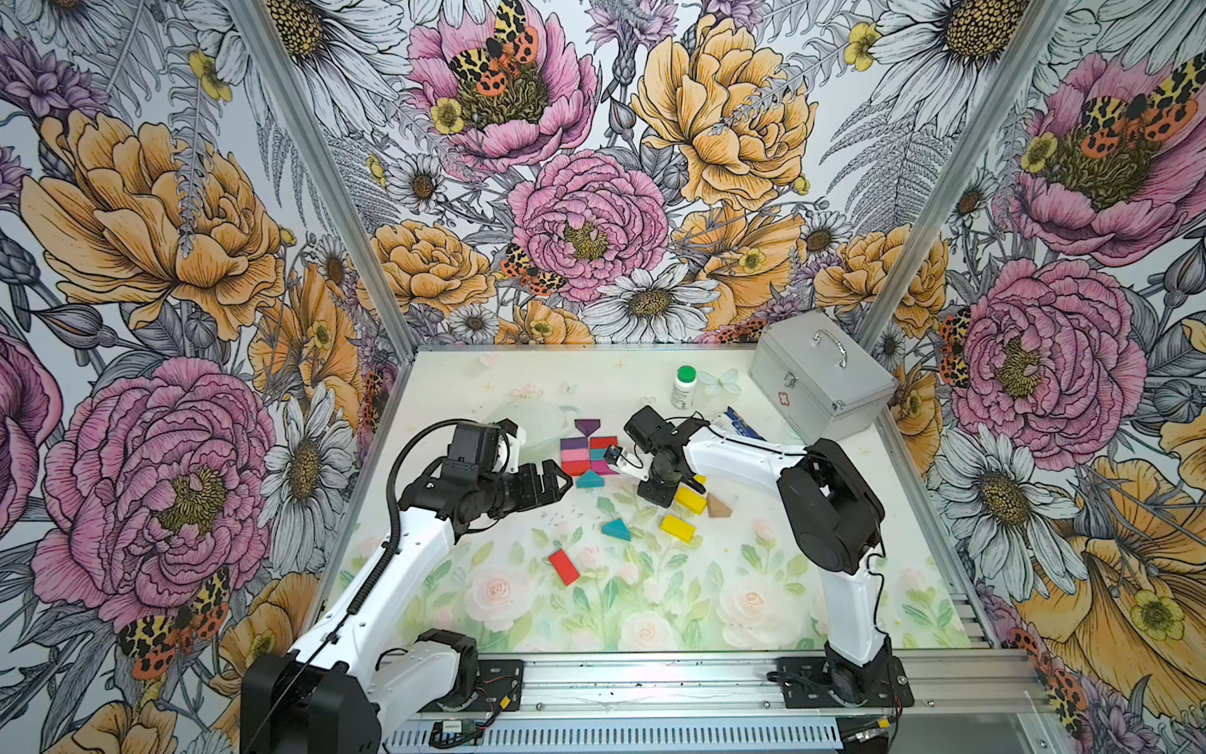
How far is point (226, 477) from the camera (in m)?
0.691
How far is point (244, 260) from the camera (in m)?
0.727
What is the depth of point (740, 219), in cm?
100.9
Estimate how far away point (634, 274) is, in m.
1.110
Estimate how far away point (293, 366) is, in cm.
83.7
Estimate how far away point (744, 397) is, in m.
1.143
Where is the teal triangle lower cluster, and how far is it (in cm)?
(589, 479), 97.4 cm
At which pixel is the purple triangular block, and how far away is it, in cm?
(586, 426), 105.9 cm
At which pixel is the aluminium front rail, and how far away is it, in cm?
(571, 687), 76.6 cm
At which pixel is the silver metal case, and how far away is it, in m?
(818, 371), 0.993 m
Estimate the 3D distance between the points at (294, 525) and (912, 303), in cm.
133.4
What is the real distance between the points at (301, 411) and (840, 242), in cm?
113.3
